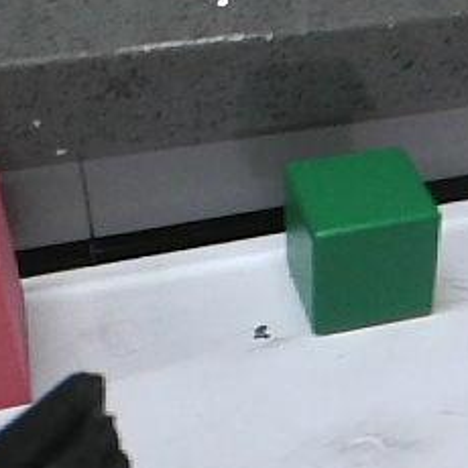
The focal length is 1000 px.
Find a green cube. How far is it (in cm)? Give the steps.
Position in the image: (359, 208)
Edges: (350, 153), (376, 322)
Apparent span = √((376 - 350)² + (322 - 153)²) = 171 px
Physical span ≈ 6.6 cm
Depth = focal length × physical span / apparent span = 1000 × 6.6 / 171 = 38.6 cm
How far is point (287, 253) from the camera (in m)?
0.401
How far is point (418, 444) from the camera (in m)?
0.337
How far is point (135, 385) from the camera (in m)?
0.356
